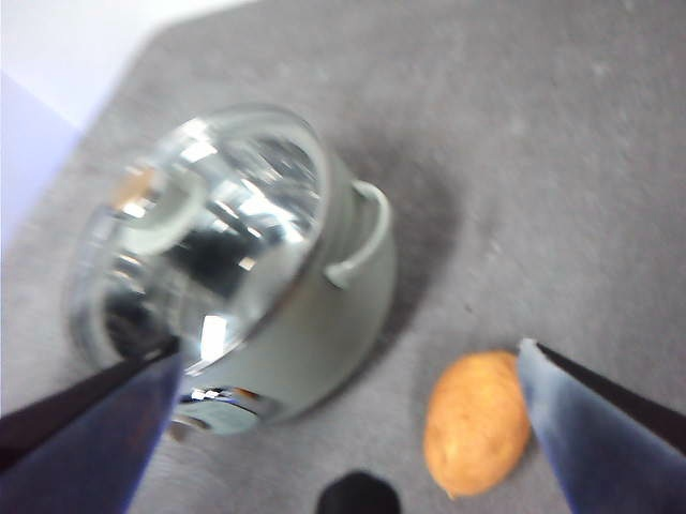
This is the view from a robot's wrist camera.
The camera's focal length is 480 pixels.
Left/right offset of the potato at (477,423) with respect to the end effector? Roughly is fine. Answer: Right by 7 cm
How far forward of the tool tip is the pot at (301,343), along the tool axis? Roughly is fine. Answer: 16 cm
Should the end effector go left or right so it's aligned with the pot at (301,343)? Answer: Left
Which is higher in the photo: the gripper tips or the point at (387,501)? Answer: The gripper tips
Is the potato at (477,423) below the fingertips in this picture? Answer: Yes
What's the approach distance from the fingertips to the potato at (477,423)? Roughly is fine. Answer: 11 cm
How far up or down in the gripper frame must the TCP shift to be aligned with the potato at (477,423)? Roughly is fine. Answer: Down by 12 cm
